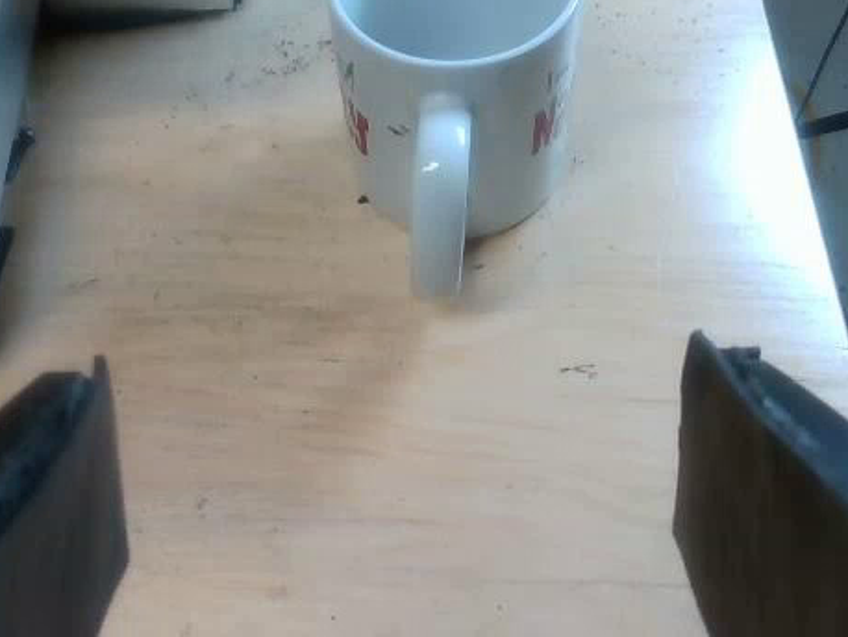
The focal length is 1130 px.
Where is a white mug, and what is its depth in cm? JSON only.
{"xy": [461, 45], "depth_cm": 42.7}
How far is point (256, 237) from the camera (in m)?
0.417
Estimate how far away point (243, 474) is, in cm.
36.4
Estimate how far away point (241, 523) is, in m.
0.355
